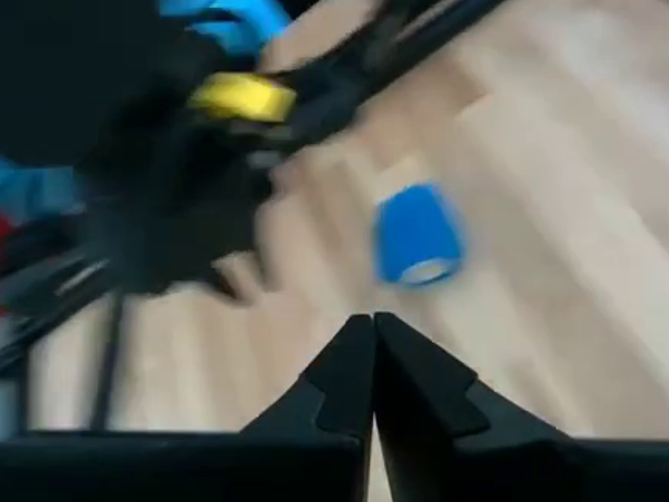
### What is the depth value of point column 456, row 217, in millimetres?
394 millimetres.

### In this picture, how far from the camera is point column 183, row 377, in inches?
18.0 inches.

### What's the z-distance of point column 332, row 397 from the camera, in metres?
0.068 metres.

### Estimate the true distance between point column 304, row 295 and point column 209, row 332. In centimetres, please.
10.2 centimetres.

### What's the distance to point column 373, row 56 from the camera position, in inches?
17.9 inches.

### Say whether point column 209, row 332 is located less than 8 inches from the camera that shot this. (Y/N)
N.

